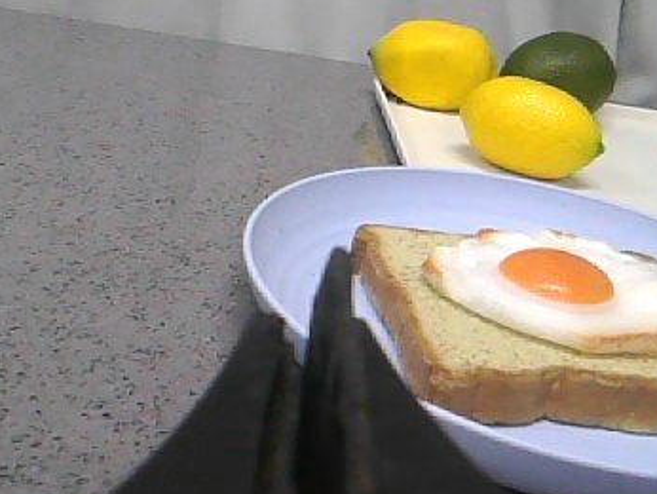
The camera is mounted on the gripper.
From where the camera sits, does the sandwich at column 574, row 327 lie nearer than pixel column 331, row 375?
No

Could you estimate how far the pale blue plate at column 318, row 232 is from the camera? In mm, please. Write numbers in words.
Three hundred eighty-six millimetres

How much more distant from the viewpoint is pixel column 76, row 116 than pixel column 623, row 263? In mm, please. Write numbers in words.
One hundred sixty-three millimetres

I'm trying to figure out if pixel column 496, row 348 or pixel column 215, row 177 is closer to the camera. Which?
Pixel column 496, row 348

